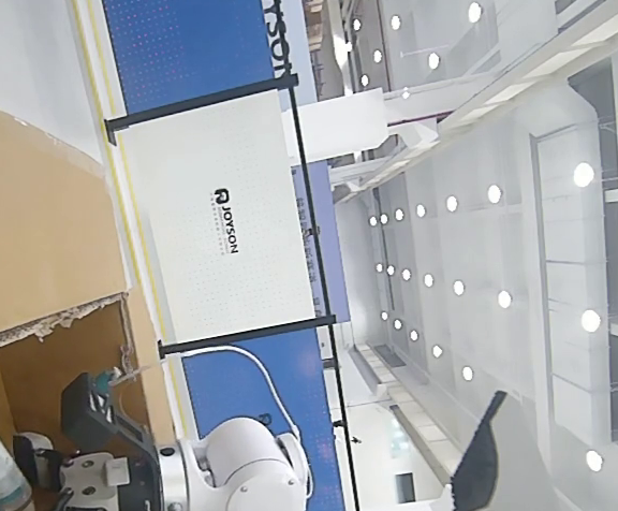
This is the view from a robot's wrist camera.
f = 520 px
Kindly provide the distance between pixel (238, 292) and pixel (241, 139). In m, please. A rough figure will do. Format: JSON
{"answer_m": 0.9}
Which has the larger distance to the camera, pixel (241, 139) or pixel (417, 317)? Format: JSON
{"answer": "pixel (417, 317)"}
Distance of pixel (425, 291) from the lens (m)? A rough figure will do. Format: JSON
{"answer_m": 7.8}
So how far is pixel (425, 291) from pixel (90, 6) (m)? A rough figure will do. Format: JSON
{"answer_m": 5.9}
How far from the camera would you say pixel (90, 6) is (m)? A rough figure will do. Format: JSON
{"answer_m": 3.1}
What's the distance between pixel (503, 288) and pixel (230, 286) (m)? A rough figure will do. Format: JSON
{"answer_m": 4.3}
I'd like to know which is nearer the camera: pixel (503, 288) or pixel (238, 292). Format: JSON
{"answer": "pixel (238, 292)"}
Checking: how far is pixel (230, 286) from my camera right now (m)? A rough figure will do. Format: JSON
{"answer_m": 3.2}
